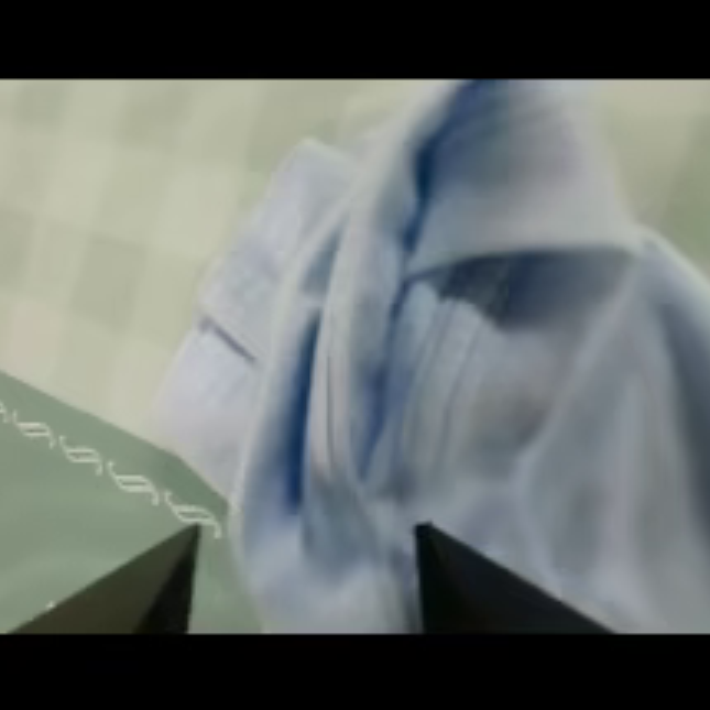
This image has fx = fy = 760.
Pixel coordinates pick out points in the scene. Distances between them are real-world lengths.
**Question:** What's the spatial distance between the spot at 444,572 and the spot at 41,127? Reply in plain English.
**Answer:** I'd say 31.5cm.

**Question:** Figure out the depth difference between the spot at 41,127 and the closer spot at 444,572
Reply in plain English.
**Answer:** 20.6cm farther.

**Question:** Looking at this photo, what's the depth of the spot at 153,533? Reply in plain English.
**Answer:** Its depth is about 30.1cm.

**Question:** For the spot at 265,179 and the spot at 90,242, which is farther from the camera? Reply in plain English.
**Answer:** It would be the spot at 90,242.

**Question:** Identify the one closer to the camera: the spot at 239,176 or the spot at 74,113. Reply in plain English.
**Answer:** The spot at 239,176.

